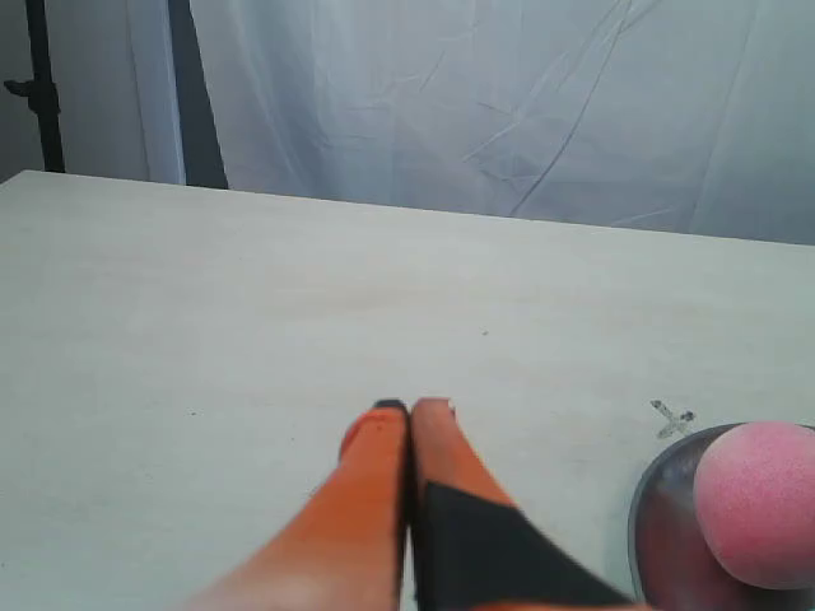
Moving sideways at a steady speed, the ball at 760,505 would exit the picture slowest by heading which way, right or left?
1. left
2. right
1.

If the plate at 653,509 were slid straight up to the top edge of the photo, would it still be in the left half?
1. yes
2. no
2.

